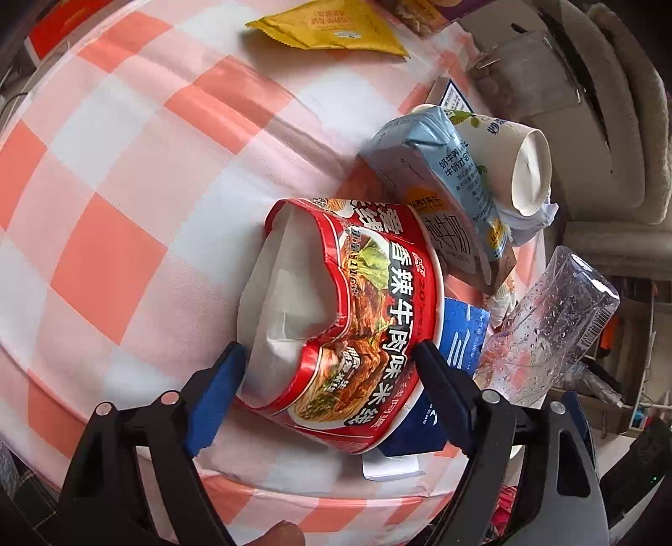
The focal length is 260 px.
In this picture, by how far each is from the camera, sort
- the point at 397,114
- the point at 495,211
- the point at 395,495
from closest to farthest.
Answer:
1. the point at 495,211
2. the point at 397,114
3. the point at 395,495

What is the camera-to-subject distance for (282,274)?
0.09 metres

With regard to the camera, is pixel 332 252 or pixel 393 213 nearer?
pixel 332 252

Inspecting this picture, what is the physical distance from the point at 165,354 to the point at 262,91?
0.471ft

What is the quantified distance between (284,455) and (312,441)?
2.0 centimetres

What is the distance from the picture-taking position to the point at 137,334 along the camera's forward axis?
93 mm

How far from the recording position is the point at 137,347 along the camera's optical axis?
0.09 m

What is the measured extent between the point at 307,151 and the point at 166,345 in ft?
0.39

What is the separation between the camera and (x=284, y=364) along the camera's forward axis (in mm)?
82

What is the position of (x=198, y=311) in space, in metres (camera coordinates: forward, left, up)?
(0.107, 0.061, -0.015)

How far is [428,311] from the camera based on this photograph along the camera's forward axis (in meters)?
0.10

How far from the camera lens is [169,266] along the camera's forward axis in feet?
0.33

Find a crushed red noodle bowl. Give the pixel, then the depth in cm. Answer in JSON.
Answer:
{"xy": [357, 318], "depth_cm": 8.6}

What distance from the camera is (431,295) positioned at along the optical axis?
4.17 inches

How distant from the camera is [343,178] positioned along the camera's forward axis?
135 millimetres

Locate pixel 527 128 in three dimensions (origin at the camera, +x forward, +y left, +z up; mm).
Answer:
(95, -111, 85)

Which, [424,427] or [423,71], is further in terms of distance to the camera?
[423,71]

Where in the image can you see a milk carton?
(444, 201)

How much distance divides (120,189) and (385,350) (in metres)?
0.14
